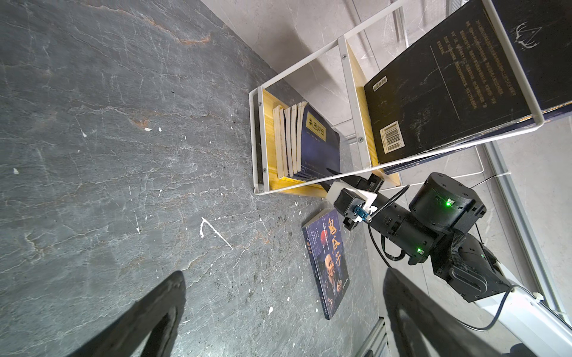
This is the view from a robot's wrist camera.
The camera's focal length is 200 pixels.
What's the distance between the gripper's fingertips and the navy book at pixel (322, 232)? (in cm) Answer in JSON.
Answer: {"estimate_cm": 44.4}
How far should I advance the hand so its fingertips are level with the top book at pixel (445, 97)? (in cm) Answer in JSON.
Answer: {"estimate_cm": 19.4}
how much do we shift the wrist sideways to center the fingers on the barcode at pixel (392, 139)
(in cm) Answer in JSON. Count right as positive.
Answer: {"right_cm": 16.0}
I need to point straight at the top book at pixel (445, 97). How much left/right, how much up/down? (in cm) Answer in JSON. Positive means right and down.
Answer: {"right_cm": 20.1, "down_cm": -5.1}
How much farther forward along the gripper's axis is the barcode at pixel (392, 139) than the fingertips? (in cm) Answer in JSON.
Answer: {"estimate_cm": 21.9}
Euclidean distance, fingertips → the yellow title label at pixel (314, 125)? (in cm) Answer in JSON.
Answer: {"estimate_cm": 35.9}
